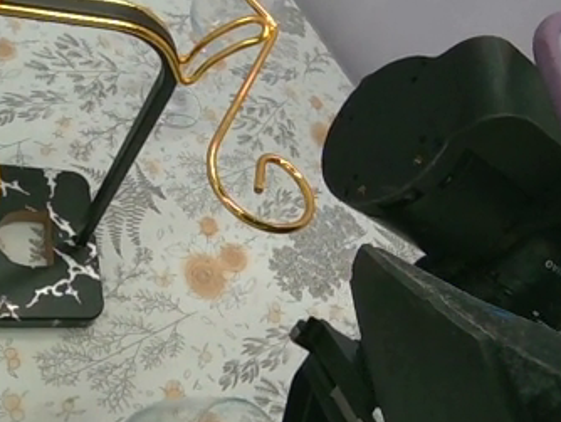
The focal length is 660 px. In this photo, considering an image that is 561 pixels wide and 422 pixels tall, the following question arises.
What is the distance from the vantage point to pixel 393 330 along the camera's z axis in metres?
0.130

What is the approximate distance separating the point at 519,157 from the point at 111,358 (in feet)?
1.298

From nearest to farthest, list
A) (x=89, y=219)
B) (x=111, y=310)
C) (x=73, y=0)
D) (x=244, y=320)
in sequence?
(x=73, y=0) → (x=89, y=219) → (x=111, y=310) → (x=244, y=320)

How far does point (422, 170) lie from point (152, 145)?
1.586 feet

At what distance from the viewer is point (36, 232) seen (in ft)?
1.731

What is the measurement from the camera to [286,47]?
0.872 metres

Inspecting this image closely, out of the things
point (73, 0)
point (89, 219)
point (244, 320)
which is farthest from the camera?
point (244, 320)

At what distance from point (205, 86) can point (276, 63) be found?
13.3 centimetres

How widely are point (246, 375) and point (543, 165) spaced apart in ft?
1.367

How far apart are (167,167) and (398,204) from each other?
46.5 centimetres

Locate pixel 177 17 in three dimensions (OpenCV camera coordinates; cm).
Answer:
(-12.5, -23.5, 78.3)

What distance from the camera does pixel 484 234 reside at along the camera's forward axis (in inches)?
9.24

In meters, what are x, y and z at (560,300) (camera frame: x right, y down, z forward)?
(0.099, 0.031, 0.257)

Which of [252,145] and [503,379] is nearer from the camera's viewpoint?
[503,379]

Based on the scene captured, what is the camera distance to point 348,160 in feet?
0.764

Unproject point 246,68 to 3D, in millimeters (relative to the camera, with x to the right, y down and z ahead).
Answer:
(-43, -174, 804)

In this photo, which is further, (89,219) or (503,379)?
(89,219)

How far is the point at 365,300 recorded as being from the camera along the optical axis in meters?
0.147

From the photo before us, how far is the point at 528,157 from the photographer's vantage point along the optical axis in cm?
21.5

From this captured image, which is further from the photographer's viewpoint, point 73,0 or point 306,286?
point 306,286

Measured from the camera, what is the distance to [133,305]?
55.8cm

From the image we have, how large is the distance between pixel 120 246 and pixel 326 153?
37.7 centimetres

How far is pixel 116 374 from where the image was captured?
1.703 ft
